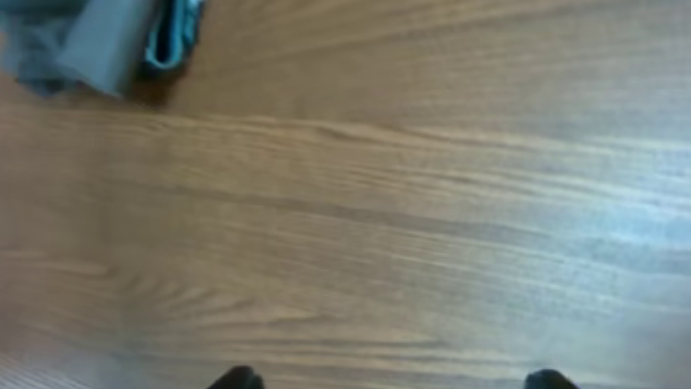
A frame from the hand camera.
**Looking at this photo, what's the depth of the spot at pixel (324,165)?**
508 millimetres.

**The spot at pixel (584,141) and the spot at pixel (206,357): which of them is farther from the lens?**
The spot at pixel (206,357).

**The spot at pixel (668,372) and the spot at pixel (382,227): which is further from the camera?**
The spot at pixel (382,227).

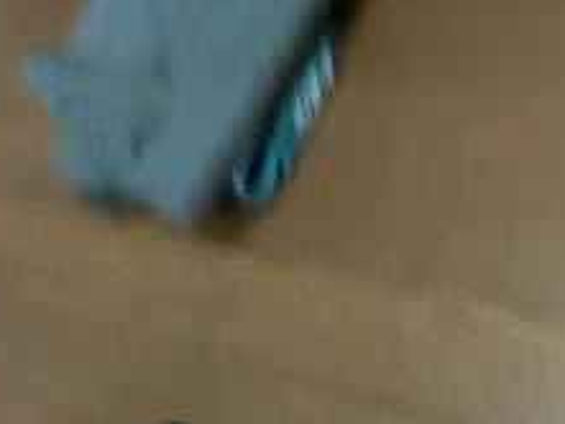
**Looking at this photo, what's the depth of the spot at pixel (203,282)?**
690 millimetres.

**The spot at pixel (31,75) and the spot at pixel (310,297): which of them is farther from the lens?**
The spot at pixel (31,75).

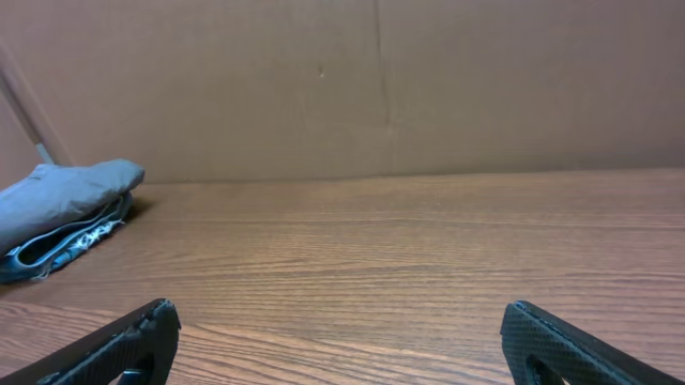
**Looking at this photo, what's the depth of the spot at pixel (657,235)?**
381 millimetres.

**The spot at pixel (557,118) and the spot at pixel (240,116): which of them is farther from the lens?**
The spot at pixel (240,116).

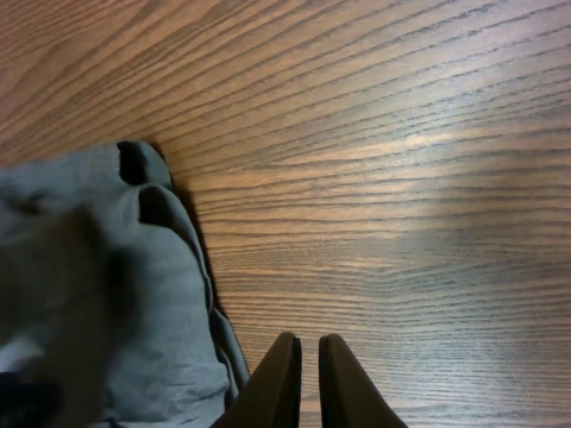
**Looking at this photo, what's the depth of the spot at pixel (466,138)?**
193 millimetres.

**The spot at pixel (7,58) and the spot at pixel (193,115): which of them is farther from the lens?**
The spot at pixel (7,58).

